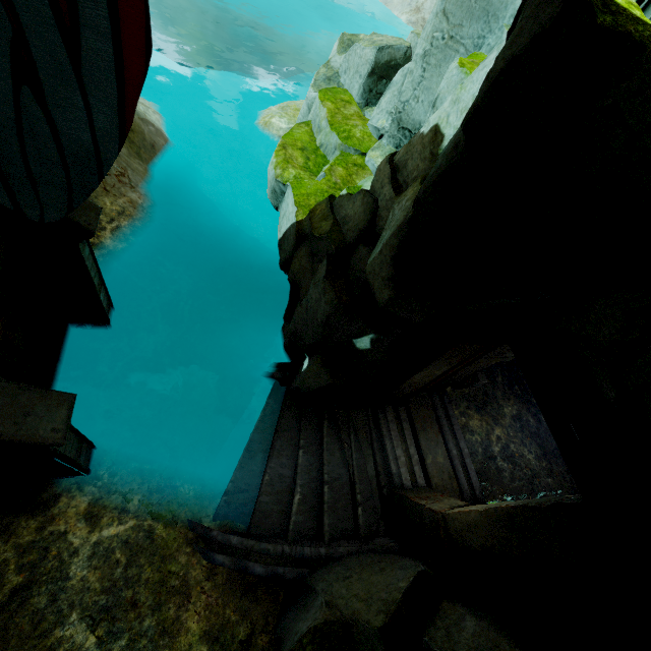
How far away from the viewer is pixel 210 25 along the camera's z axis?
29094 millimetres

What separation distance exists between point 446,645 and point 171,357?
25.5ft

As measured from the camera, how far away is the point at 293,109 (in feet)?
50.5

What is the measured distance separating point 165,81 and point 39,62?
16.9 meters

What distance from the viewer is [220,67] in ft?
91.9

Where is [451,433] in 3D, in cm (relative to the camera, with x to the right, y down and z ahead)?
(281, 242, 727)

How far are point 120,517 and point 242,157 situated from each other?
13273 mm

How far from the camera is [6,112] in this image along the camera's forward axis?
181 centimetres

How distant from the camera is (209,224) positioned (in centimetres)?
1112

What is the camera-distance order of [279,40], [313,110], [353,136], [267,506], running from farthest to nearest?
1. [279,40]
2. [313,110]
3. [353,136]
4. [267,506]

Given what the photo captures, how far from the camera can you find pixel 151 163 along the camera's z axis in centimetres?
1113

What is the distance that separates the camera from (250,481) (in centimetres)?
712

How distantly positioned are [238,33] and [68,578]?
37.4 meters

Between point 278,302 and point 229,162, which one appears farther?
point 229,162

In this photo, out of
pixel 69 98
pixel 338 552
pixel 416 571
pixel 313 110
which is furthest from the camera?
pixel 313 110

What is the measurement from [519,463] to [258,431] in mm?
6051

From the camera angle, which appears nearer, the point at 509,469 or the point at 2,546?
the point at 2,546

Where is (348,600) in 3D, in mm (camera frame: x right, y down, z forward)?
(328, 3949, 4672)

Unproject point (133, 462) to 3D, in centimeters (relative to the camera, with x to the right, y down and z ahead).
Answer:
(-403, 287, 684)

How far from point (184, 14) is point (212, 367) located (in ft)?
120

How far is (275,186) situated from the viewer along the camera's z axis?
9.59 m

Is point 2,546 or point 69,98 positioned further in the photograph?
point 2,546

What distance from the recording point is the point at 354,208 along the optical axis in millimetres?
6848
